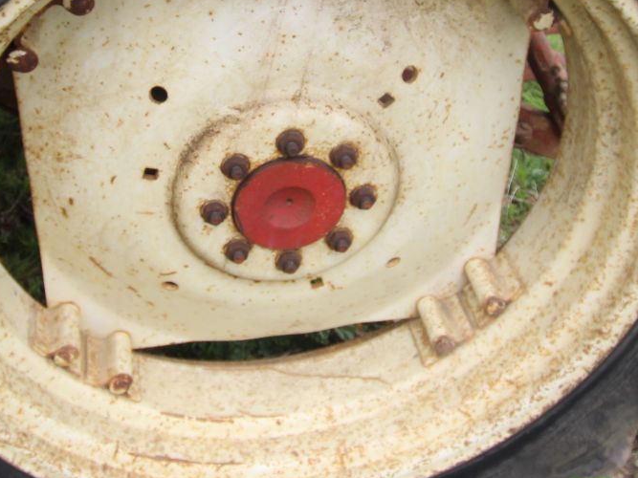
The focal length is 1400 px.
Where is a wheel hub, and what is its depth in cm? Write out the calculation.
Position in the image: (270, 130)
Opposite edges: (34, 204), (523, 57)
Apparent span = sqrt((523 - 34)^2 + (204 - 57)^2) = 511 px
Physical span: about 67.5 cm
Distance = focal length * physical span / apparent span = 1400 * 67.5 / 511 = 184.9 cm
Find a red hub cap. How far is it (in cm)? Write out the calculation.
Position in the image: (290, 204)
Opposite edges: (232, 219), (346, 187)
Apparent span = sqrt((346 - 232)^2 + (219 - 187)^2) = 118 px
Physical span: about 15.5 cm
Distance = focal length * physical span / apparent span = 1400 * 15.5 / 118 = 183.9 cm
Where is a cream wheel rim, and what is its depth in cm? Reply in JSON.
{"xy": [328, 387], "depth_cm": 199.6}
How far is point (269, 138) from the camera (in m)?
1.841
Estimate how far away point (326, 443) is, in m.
1.925
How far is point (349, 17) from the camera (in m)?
1.832
